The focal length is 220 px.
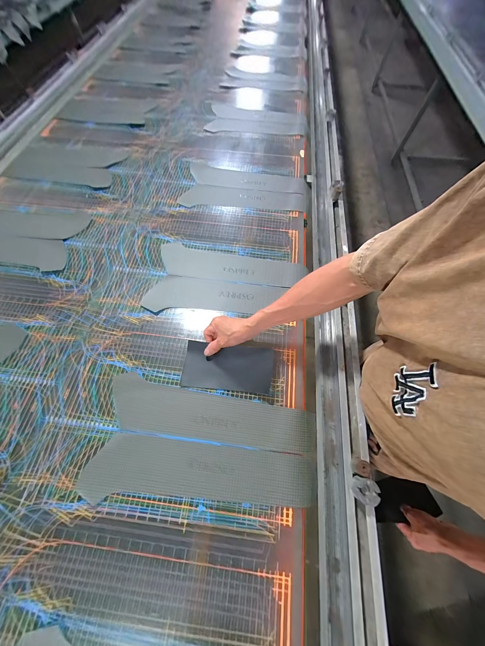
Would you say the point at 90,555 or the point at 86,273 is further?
the point at 86,273

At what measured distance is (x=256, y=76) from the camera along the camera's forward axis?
3.558ft

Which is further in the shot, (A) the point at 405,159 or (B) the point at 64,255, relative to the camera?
(A) the point at 405,159

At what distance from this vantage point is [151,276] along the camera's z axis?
23.20 inches

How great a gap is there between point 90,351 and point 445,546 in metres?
0.783

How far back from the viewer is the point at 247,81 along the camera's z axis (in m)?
1.060

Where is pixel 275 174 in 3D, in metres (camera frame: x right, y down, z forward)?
(0.120, -0.534, 0.775)

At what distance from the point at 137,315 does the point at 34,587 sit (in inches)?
19.08

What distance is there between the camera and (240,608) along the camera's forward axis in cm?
33.8

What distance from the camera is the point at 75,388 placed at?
0.468 m

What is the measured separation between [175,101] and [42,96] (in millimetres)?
585

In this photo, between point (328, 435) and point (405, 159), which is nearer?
point (328, 435)

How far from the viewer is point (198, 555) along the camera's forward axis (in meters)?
0.363

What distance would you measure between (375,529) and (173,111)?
152.2 centimetres

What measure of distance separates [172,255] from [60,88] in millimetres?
1212

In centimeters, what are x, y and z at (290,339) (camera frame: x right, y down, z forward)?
(11.5, 3.9, 52.0)

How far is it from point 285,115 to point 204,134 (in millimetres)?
360

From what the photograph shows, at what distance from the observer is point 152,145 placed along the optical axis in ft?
2.777

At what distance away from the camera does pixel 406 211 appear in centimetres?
158.6

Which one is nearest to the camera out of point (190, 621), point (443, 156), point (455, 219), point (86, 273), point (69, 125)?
point (455, 219)

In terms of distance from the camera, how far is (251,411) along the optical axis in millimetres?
456

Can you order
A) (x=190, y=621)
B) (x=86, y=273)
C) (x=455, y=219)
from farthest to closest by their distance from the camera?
(x=86, y=273)
(x=190, y=621)
(x=455, y=219)

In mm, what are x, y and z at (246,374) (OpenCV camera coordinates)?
(10, 115, 483)
